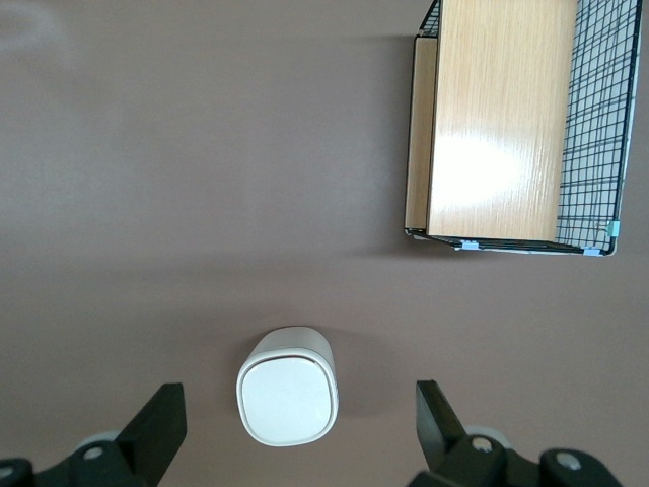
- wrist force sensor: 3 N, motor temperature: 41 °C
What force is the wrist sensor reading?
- 3 N
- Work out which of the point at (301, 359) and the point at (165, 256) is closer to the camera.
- The point at (301, 359)
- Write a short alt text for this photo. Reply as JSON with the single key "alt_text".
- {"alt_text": "A white container with a lid and a black wire basket holding wooden boards on a plain surface, with black gripper fingers at the bottom edge"}
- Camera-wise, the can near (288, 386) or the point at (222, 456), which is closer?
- The can near (288, 386)
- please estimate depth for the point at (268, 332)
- 25.4 in
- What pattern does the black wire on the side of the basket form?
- A grid of small openings
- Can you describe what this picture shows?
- Seen from above, a white lidded container sits on a plain greyish-brown surface between two black gripper fingers, with a black wire basket holding light wooden boards at the upper right.
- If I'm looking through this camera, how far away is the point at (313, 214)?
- 24.7 in
